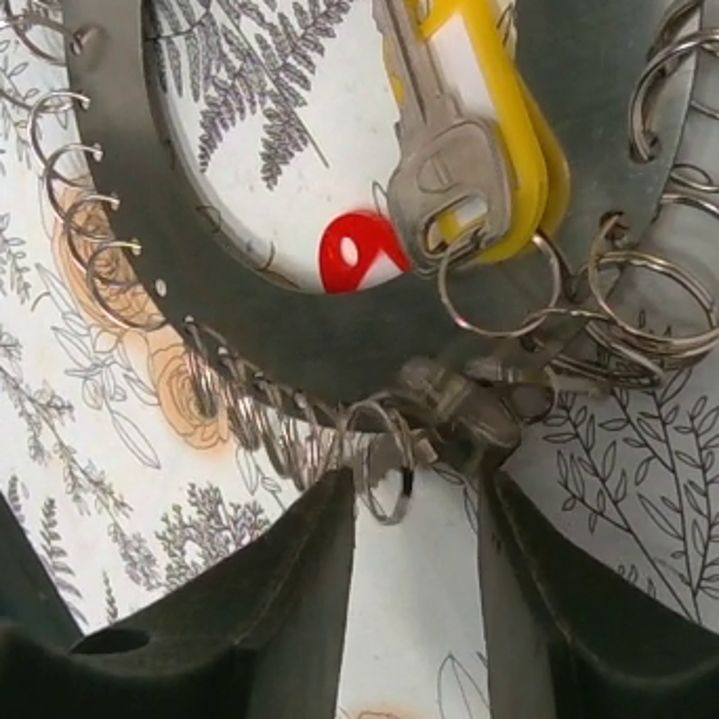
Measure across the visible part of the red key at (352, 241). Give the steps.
Actual size ≈ 1.2 cm
Endpoints: (342, 215), (366, 275)
Size in the image = sqrt((366 - 342)^2 + (275 - 215)^2) = 65 px
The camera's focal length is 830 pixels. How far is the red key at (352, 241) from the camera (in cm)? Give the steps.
Depth = focal length * actual size / size in the image = 830 * 1.2 / 65 = 15.3 cm
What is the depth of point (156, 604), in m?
0.086
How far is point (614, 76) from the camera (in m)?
0.116
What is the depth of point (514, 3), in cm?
12.4
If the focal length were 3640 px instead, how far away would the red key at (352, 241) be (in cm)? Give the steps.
Depth = focal length * actual size / size in the image = 3640 * 1.2 / 65 = 67.2 cm
